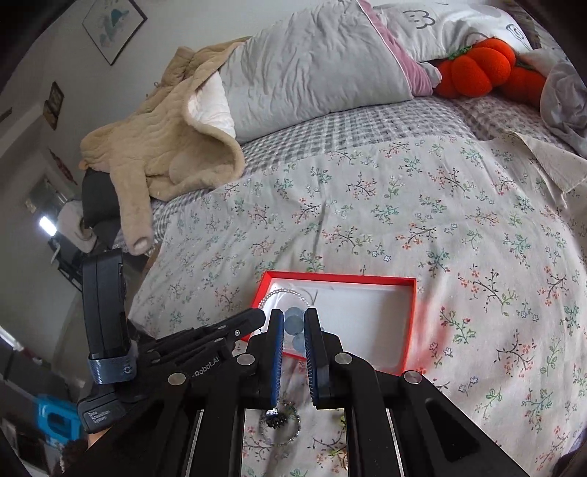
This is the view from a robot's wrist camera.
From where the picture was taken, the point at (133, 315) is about 486 mm away.
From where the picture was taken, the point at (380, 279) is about 207 mm away.
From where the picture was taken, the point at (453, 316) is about 194 mm away.
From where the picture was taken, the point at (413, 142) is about 335 mm away.
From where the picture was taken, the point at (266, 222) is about 458 mm away.
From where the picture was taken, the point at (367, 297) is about 218 mm away.
